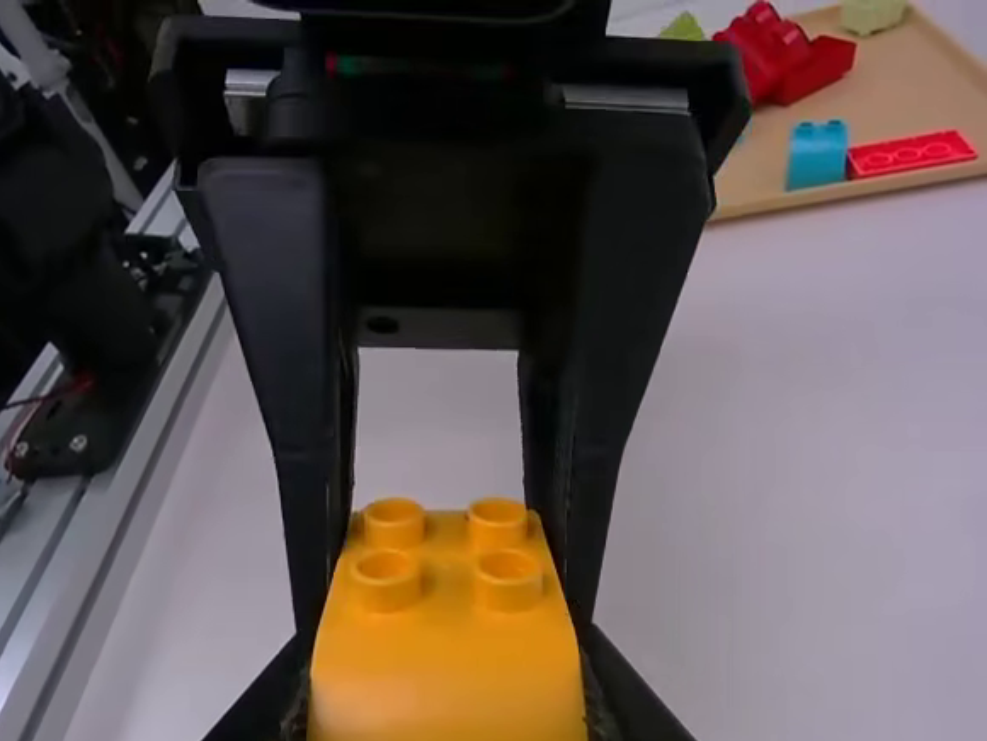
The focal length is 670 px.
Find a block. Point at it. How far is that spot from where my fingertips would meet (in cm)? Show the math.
Where the fingertips would meet: pixel (449, 661), depth: about 9.5 cm
Block: pixel (446, 724), depth: about 7.4 cm
Ahead = object depth - fingertip depth = 7.4 - 9.5 = -2.1 cm
Right of the fingertips: about 0.0 cm
Down from the fingertips: about -0.1 cm
Total distance = sqrt(ahead^2 + right^2 + down^2) = sqrt((-2.1)^2 + 0.0^2 + (-0.1)^2) = 2.1 cm
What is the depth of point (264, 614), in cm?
32.4
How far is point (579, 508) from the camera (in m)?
0.100
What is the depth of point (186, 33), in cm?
10.4
